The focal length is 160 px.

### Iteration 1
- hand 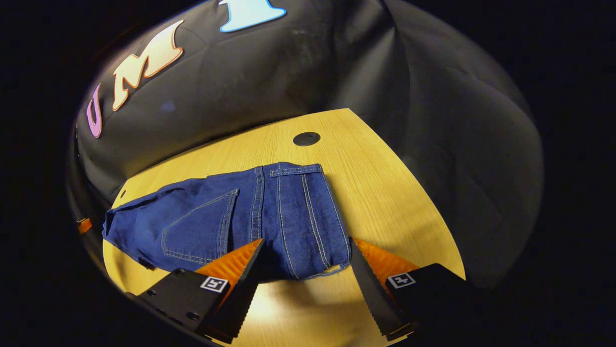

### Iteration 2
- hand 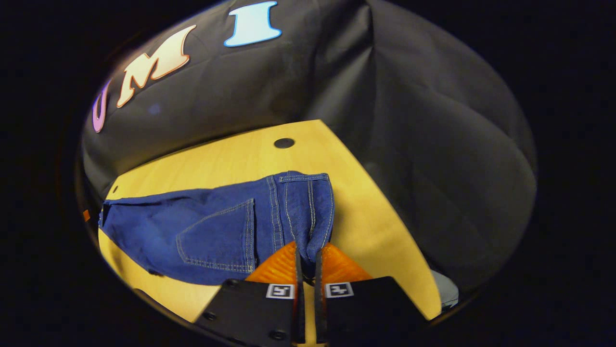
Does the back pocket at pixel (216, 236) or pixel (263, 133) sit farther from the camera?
Pixel (263, 133).
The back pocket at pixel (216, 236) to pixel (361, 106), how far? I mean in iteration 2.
Roughly 617 mm.
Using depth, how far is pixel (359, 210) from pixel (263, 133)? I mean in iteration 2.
Roughly 373 mm.
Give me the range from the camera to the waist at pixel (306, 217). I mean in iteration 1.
Roughly 154 mm.
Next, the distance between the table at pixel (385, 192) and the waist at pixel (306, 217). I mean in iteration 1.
Roughly 115 mm.
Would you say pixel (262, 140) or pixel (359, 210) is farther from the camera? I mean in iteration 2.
Pixel (262, 140).
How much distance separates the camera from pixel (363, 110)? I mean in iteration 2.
Roughly 519 mm.
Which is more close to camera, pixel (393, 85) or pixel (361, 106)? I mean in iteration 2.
Pixel (393, 85).
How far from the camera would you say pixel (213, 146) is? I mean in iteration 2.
Roughly 404 mm.
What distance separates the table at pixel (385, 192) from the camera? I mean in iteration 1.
Roughly 194 mm.
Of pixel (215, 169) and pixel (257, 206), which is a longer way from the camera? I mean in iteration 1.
Pixel (215, 169).
